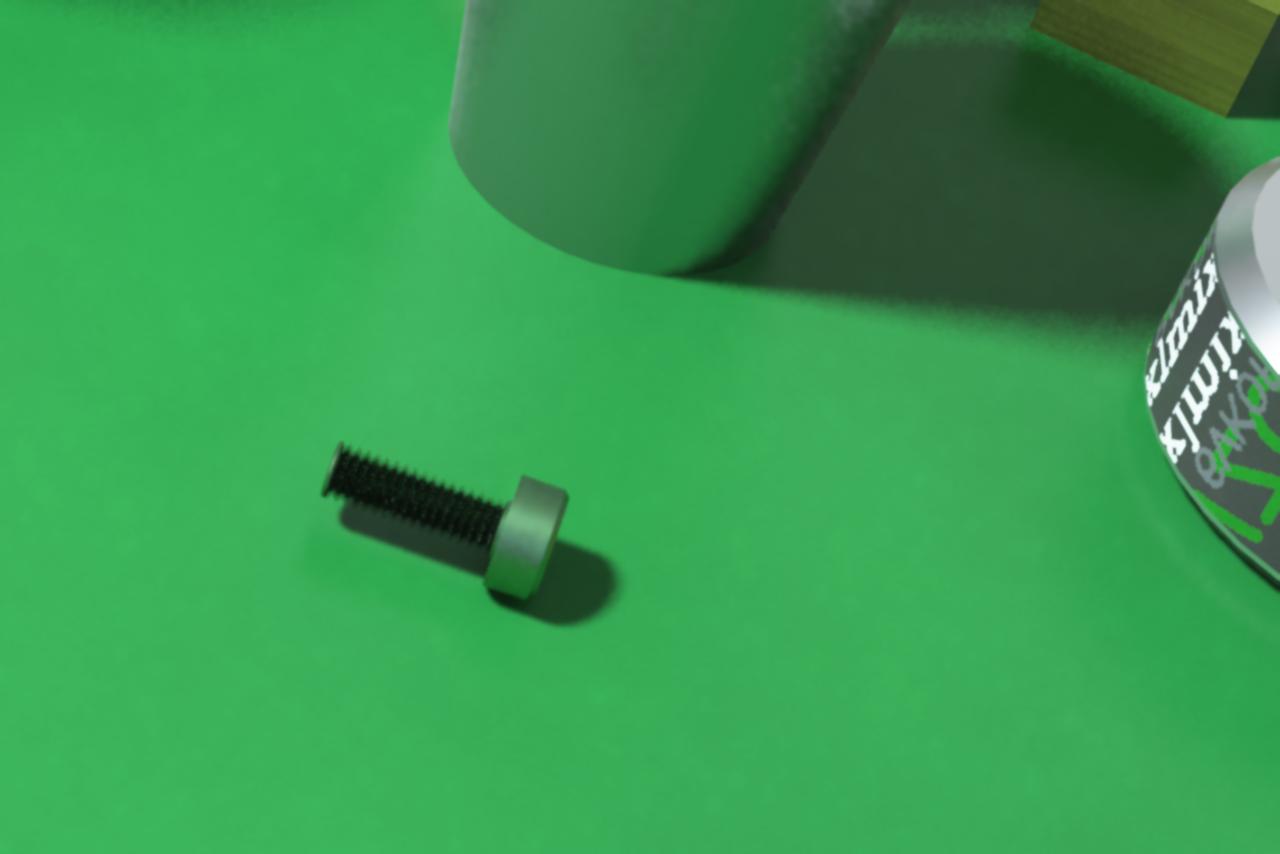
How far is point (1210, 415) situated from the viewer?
17.16 inches

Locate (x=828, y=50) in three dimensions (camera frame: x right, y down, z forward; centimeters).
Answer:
(2.6, -5.2, 42.2)

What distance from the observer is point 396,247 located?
1.435 ft

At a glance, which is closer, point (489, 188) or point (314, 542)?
point (314, 542)

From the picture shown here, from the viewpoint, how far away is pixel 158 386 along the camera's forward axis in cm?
40.2

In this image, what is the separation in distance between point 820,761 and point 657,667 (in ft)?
0.079

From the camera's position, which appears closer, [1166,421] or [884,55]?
[1166,421]

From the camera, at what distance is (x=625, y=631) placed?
39.3cm

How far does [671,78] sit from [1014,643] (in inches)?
3.57

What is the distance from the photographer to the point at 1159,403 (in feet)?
1.476

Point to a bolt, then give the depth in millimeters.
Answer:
(500, 529), 386 millimeters

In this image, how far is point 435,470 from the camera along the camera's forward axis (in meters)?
0.405

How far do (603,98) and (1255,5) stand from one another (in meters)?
0.144

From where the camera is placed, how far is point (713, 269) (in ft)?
1.491

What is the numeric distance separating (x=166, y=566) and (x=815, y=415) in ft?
0.342

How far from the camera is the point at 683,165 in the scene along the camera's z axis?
1.419ft

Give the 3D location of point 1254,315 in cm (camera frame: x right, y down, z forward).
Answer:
(8.7, -1.6, 42.9)
